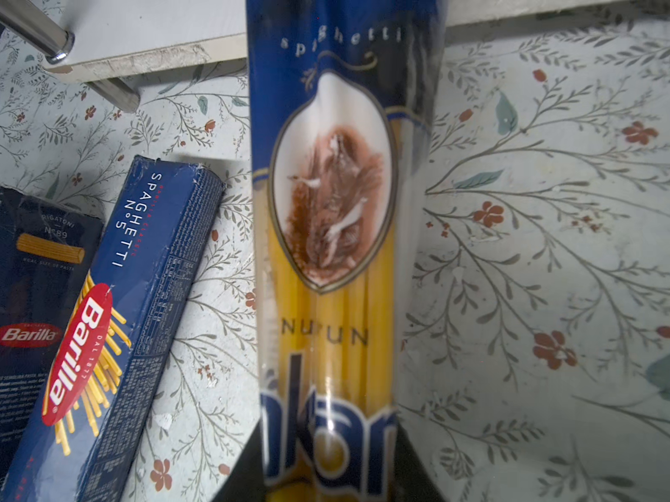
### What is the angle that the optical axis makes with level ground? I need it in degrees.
68°

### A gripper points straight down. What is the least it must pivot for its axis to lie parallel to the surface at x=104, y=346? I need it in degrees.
68°

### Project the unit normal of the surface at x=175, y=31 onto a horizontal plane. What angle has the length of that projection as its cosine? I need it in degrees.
90°

